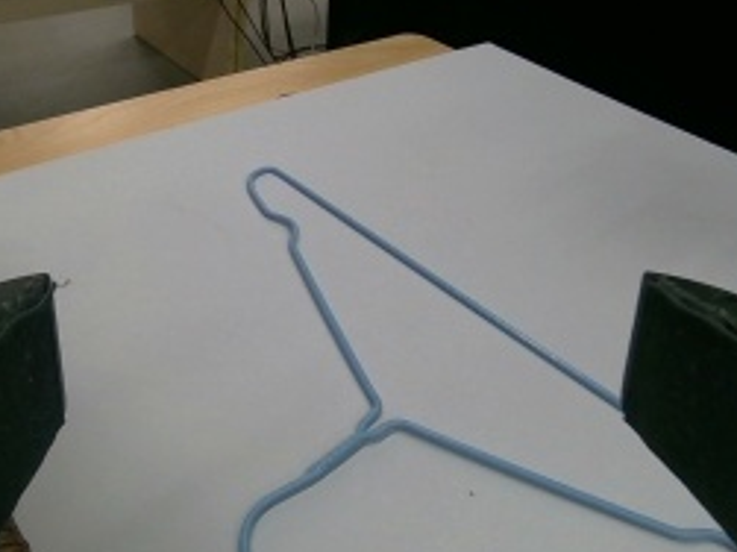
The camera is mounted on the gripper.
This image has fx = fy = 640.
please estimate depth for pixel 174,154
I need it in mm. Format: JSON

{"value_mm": 449}

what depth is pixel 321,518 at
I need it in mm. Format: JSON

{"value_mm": 262}

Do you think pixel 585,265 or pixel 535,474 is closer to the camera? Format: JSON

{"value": "pixel 535,474"}

